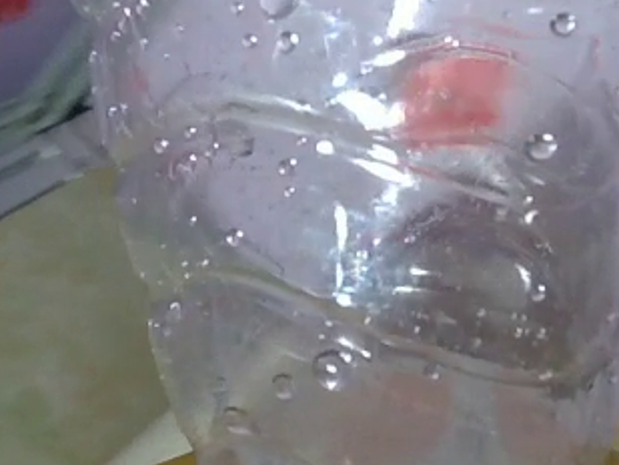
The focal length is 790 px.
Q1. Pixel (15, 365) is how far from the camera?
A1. ~51.8 cm.

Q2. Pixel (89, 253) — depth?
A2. ~59.2 cm.

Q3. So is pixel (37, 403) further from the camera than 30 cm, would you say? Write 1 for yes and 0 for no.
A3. 1

